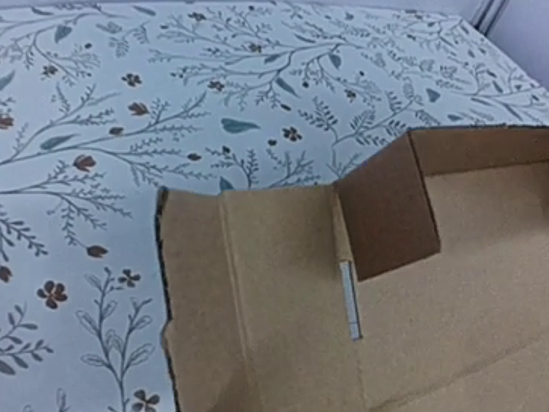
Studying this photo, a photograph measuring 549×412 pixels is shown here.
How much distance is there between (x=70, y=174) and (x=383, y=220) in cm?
23.2

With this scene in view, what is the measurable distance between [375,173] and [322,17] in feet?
1.59

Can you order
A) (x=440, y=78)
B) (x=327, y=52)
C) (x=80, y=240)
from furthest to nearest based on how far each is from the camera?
(x=440, y=78) → (x=327, y=52) → (x=80, y=240)

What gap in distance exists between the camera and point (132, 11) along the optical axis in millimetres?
490

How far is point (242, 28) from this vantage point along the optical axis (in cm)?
52.8

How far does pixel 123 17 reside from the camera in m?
0.48

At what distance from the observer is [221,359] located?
0.459ft

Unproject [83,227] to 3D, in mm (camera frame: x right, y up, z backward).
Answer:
(-117, -14, -303)

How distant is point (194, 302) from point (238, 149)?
0.884 feet

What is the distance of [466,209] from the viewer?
0.22 m

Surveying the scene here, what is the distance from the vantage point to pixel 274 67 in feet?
1.61

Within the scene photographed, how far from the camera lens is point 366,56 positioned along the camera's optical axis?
0.57m

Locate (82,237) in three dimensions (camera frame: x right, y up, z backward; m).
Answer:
(-0.116, -0.019, -0.297)

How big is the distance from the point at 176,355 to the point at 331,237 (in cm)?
8.7

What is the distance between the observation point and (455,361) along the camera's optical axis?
21.0 centimetres

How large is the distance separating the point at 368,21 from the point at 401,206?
0.54 m

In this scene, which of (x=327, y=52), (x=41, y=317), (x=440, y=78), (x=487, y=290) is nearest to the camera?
(x=487, y=290)

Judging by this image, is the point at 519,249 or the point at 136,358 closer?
the point at 519,249

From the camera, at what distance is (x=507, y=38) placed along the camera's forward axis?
80.4cm

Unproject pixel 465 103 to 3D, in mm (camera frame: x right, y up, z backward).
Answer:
(223, 118, -567)

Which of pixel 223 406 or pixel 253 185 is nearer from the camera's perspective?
pixel 223 406

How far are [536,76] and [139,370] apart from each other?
0.79 metres

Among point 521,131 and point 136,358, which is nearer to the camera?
point 521,131
